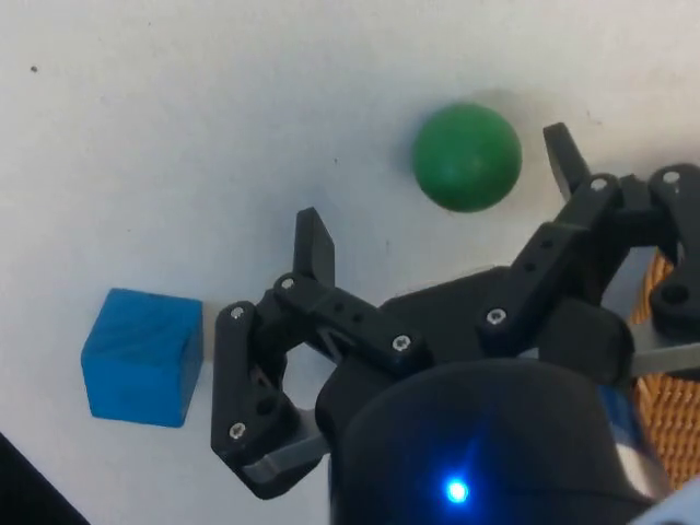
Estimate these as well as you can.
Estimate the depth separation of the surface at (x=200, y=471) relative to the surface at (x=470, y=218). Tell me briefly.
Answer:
Around 16.6 centimetres deeper.
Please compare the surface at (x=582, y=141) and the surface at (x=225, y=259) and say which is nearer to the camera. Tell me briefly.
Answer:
The surface at (x=582, y=141) is closer to the camera.
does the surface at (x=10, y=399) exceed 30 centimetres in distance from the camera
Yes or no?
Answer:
yes
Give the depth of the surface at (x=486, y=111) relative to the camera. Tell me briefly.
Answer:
Looks like 25.6 centimetres.
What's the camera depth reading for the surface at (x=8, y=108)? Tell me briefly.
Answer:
Maybe 29.4 centimetres.
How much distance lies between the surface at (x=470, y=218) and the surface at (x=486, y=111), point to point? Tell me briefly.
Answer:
That's roughly 6.9 centimetres.
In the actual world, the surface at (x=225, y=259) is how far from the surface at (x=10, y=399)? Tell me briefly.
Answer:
approx 20.3 centimetres
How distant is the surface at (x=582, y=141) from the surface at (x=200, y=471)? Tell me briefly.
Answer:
Somewhere around 34.8 centimetres.
